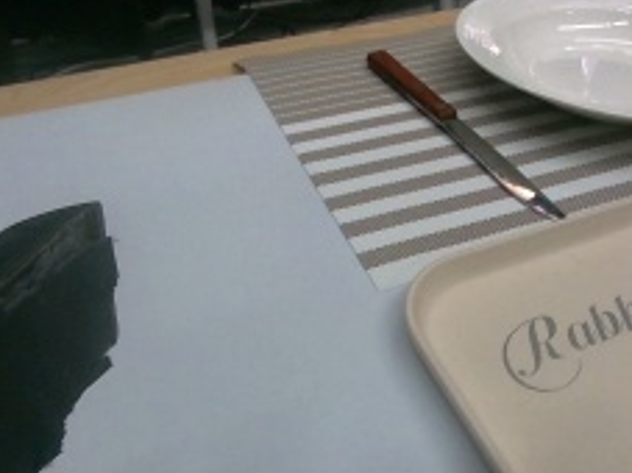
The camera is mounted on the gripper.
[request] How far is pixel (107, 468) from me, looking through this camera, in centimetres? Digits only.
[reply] 20.9
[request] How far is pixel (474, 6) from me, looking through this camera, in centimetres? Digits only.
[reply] 41.3
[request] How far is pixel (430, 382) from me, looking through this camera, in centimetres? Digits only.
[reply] 22.7
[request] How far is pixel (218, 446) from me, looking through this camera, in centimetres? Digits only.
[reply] 21.3
